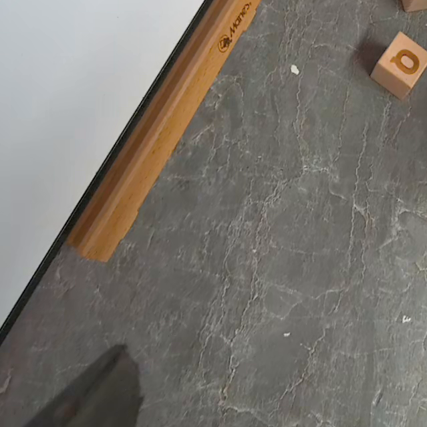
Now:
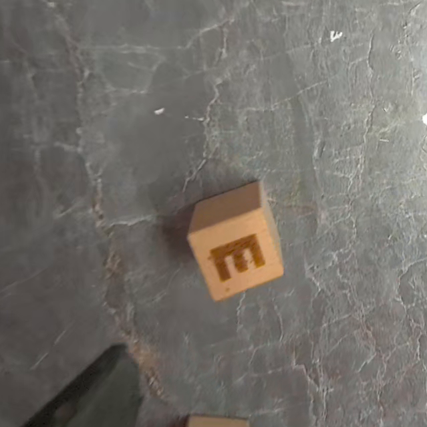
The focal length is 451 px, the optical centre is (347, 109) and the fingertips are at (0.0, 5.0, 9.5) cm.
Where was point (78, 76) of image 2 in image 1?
[250, 296]
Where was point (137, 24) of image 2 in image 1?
[294, 276]
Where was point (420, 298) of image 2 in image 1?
out of view
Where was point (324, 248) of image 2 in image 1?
out of view
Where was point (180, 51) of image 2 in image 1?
[312, 300]
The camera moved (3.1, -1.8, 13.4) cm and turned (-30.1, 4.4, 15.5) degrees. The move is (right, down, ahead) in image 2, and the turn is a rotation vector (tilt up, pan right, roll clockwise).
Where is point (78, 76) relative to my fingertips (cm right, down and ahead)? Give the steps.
Same point in image 1: (250, 296)
Lens distortion: small
With the camera's turn undone = (250, 296) rotated by (30.1, -4.4, -15.5) degrees = (242, 75)
Shift in x = 242 − 78 = 164 px
Pixels from centre = 242 − 347 = -105 px
Depth = (focal length × move right − pixels from centre × move ahead) ÷ shift = (451 × 3.1 − (-105) × 13.4) ÷ 164 = (1398.1 − (-1407)) ÷ 164 = 2805.1 ÷ 164 = 17.1 cm
Right of the camera = (x − centre x) × depth ÷ focal length = (78 − 347) × 17.1 ÷ 451 = -10.2 cm
Down from the camera = (y − centre y) × depth ÷ focal length = (76 − 109) × 17.1 ÷ 451 = -1.3 cm
From the fingertips = (right, down, depth) − fingertips = (-10.2, -1.3, 17.1) − (0.0, 5.0, 9.5) = (-10.2, -6.3, 7.6) cm
Would closing now pinch that exact spot? no
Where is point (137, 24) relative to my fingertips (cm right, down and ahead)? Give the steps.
Same point in image 1: (294, 276)
Lens distortion: small
With the camera's turn undone = (294, 276) rotated by (30.1, -4.4, -15.5) degrees = (275, 47)
Shift in x = 275 − 137 = 138 px
Pixels from centre = 275 − 347 = -72 px
Depth = (focal length × move right − pixels from centre × move ahead) ÷ shift = (451 × 3.1 − (-72) × 13.4) ÷ 138 = (1398.1 − (-964.8)) ÷ 138 = 2362.9 ÷ 138 = 17.1 cm
Right of the camera ≈ -8.0 cm
Down from the camera ≈ -3.0 cm
From the fingertips = (right, down, depth) − fingertips = (-8.0, -3.0, 17.1) − (0.0, 5.0, 9.5) = (-8.0, -8.0, 7.6) cm
Would closing now pinch that exact spot? no
